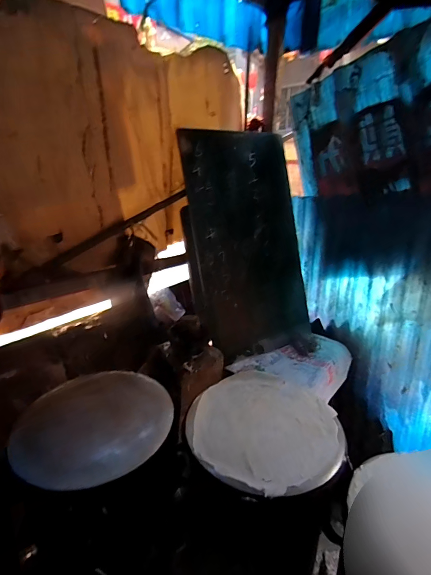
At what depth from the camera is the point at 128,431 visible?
2.512 ft

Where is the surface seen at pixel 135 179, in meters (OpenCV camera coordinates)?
(-0.282, -0.379, 1.134)

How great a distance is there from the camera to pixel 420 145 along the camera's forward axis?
1.09 m

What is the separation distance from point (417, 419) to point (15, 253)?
61.44 inches

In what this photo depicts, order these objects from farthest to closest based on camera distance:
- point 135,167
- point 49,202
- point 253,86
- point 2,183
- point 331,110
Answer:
point 253,86 > point 331,110 > point 135,167 > point 49,202 > point 2,183

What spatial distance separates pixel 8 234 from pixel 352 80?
124.7 centimetres

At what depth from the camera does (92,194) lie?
103.1cm

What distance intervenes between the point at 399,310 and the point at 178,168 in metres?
1.01

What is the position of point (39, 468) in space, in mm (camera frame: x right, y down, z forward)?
(-365, 374, 669)

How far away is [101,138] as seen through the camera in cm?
100.5

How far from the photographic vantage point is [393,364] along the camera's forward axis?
130.3 cm

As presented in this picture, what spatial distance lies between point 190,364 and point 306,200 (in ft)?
2.83

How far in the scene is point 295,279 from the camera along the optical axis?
146.2 cm

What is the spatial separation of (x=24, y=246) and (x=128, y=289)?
375 mm

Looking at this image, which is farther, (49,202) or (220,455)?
(49,202)

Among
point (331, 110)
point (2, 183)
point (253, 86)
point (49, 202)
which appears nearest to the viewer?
point (2, 183)

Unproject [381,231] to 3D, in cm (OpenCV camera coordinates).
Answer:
(62.4, -21.0, 121.4)

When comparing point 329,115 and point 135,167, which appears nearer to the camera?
point 135,167

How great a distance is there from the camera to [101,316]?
3.919 ft

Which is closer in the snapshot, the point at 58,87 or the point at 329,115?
the point at 58,87

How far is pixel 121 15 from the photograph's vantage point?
98.6cm

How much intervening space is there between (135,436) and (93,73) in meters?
0.99

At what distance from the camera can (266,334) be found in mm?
1374
